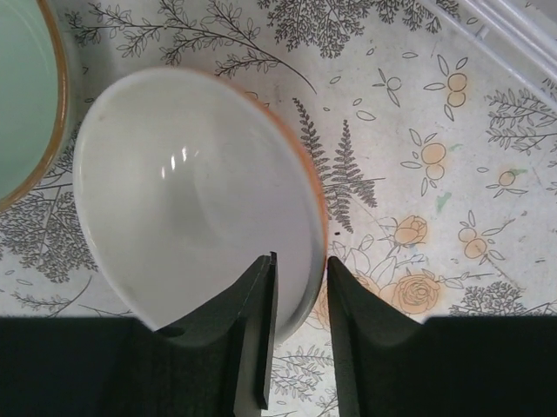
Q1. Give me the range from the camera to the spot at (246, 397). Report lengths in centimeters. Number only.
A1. 8.1

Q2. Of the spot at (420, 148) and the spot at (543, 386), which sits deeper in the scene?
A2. spot at (420, 148)

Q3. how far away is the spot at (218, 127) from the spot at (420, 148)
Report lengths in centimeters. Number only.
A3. 10.4

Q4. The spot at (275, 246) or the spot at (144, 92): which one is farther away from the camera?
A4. spot at (275, 246)

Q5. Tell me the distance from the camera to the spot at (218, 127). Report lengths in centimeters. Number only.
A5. 18.2

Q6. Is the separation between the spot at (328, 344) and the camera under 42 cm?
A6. Yes.

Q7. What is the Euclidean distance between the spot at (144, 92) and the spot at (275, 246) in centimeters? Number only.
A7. 9.7

